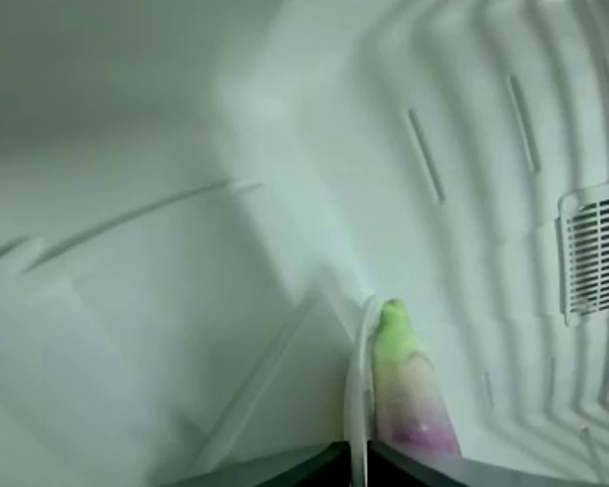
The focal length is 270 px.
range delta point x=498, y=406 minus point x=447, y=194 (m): 0.030
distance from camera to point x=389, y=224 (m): 0.168
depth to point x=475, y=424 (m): 0.193
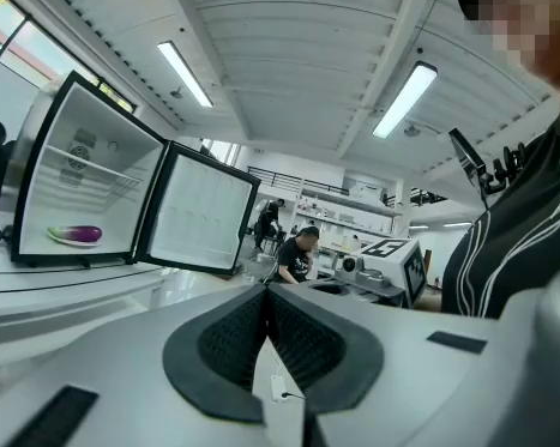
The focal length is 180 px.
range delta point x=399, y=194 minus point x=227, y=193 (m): 2.630
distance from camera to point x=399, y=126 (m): 2.125
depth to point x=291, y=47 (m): 1.389
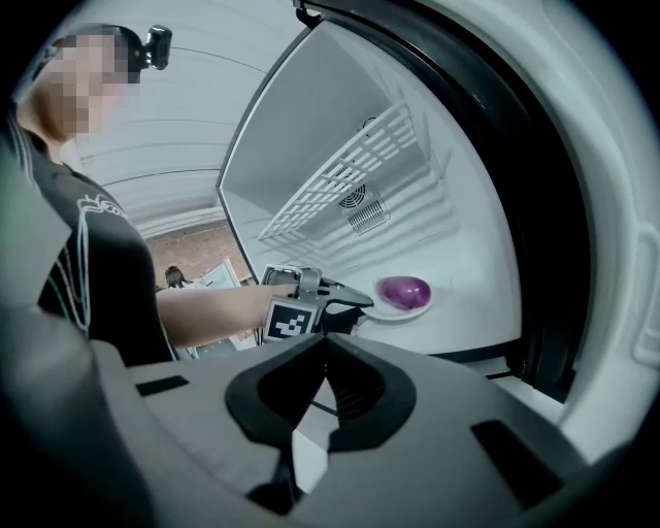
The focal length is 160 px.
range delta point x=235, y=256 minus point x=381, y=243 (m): 2.323
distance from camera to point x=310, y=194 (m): 0.252
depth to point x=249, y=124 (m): 0.195
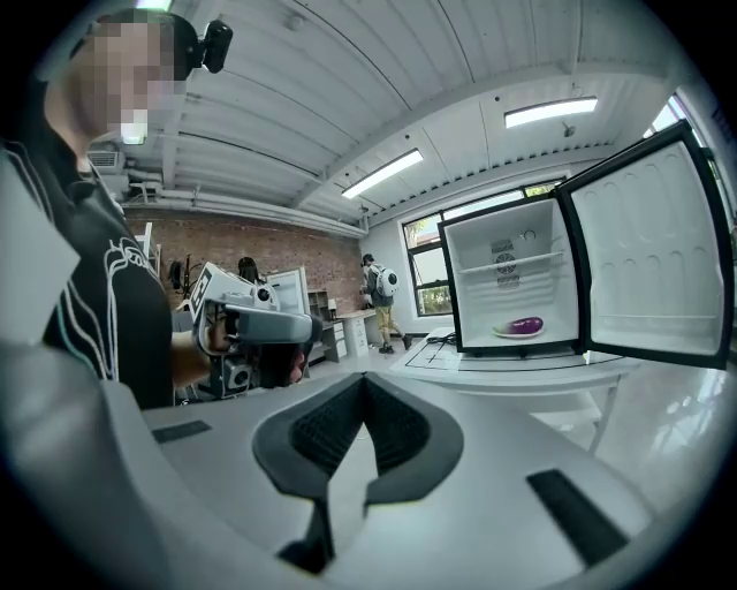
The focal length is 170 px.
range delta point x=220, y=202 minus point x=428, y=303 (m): -1.771
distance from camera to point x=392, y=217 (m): 3.648
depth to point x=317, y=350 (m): 2.879
